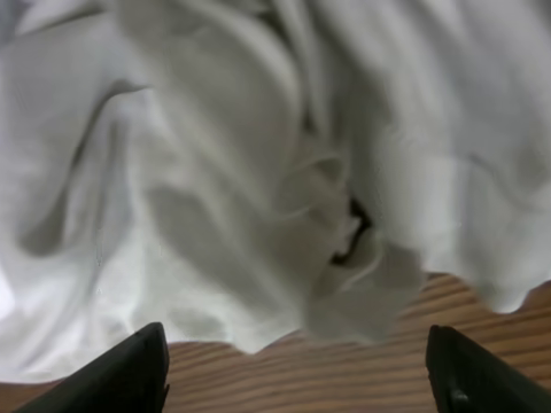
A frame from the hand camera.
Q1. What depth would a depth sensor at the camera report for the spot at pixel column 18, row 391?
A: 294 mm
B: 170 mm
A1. A

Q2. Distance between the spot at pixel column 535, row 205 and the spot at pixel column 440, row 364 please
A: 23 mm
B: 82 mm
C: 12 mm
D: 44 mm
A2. D

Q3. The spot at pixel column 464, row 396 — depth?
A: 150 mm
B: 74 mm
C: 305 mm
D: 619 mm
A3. B

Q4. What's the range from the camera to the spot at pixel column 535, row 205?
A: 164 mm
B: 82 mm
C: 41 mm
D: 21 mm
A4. B

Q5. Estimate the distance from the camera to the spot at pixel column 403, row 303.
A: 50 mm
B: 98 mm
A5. B

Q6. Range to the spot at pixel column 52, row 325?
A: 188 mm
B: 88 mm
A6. A

